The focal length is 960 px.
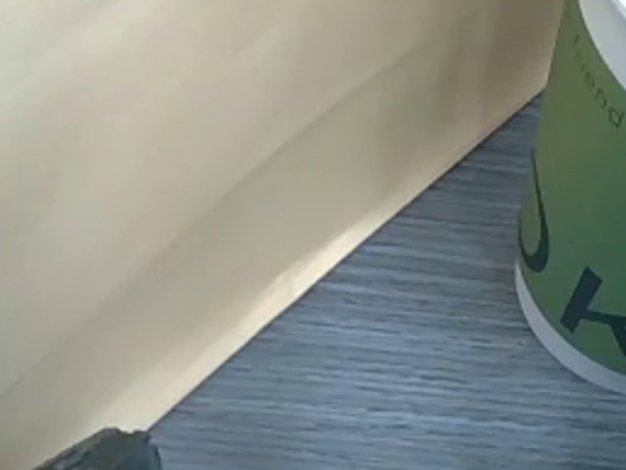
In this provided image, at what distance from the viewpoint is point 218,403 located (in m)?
0.211

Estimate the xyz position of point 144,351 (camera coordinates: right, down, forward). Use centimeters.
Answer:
(-3.1, 2.2, 18.5)

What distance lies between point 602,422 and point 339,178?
81 mm

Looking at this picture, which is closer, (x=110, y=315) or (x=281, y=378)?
(x=110, y=315)

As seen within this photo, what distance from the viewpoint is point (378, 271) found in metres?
0.230

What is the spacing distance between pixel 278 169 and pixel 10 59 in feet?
0.229

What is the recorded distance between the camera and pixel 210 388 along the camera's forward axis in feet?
0.699

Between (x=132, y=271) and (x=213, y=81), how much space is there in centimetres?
3.7

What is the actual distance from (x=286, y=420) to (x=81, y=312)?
65 mm

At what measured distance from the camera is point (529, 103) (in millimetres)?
261

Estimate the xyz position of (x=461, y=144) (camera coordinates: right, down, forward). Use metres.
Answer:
(0.038, -0.022, 0.241)

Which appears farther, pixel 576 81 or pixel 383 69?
pixel 383 69

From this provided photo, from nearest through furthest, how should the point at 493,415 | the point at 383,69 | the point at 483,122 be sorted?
the point at 383,69
the point at 493,415
the point at 483,122

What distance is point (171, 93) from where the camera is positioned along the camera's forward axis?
0.141 meters

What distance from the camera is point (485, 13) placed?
0.652ft

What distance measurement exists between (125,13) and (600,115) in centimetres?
7.3

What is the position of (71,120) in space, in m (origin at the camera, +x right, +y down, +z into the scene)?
(-0.030, -0.014, 0.129)

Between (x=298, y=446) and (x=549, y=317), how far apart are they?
0.061 m

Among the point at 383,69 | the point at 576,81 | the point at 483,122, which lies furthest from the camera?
the point at 483,122

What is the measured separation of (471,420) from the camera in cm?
21.0

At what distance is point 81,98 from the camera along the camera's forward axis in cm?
12.7

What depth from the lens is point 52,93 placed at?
12.3cm

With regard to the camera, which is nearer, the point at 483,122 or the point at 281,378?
the point at 281,378
